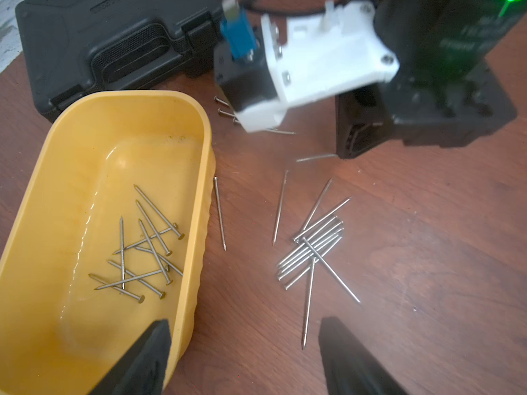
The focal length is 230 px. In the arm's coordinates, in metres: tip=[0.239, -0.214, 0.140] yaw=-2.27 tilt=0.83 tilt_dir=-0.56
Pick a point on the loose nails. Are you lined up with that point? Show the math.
Loose nails: pixel (311, 245)
Where the gripper would land if it went straight down: (267, 301)
Error right in the picture ≈ 0.043 m
Error up in the picture ≈ 0.047 m
Picture right, in the arm's axes = (cos(yaw), sin(yaw)) = (cos(-2.27), sin(-2.27)) = (-0.644, -0.765)
Picture up, in the arm's axes = (-sin(yaw), cos(yaw)) = (0.765, -0.644)
Move = error right * picture right + error up * picture up = 0.043 * (-0.644, -0.765) + 0.047 * (0.765, -0.644) = (0.008, -0.063) m
Target = tip + move = (0.239, -0.214) + (0.008, -0.063) = (0.247, -0.277) m
Length of the move = sqrt(0.008^2 + (-0.063)^2) = 0.064 m
Lined up (within 0.02 m)? 0.064 >= 0.02, so no
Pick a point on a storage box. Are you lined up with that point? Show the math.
Storage box: pixel (42, 232)
Where the gripper would land if it went straight down: (267, 301)
Error right in the picture ≈ -0.199 m
Error up in the picture ≈ 0.057 m
Picture right, in the arm's axes = (cos(yaw), sin(yaw)) = (cos(-2.27), sin(-2.27)) = (-0.644, -0.765)
Picture up, in the arm's axes = (-sin(yaw), cos(yaw)) = (0.765, -0.644)
Move = error right * picture right + error up * picture up = -0.199 * (-0.644, -0.765) + 0.057 * (0.765, -0.644) = (0.172, 0.116) m
Target = tip + move = (0.239, -0.214) + (0.172, 0.116) = (0.411, -0.098) m
Length of the move = sqrt(0.172^2 + 0.116^2) = 0.207 m
Lined up (within 0.02 m)? 0.207 >= 0.02, so no
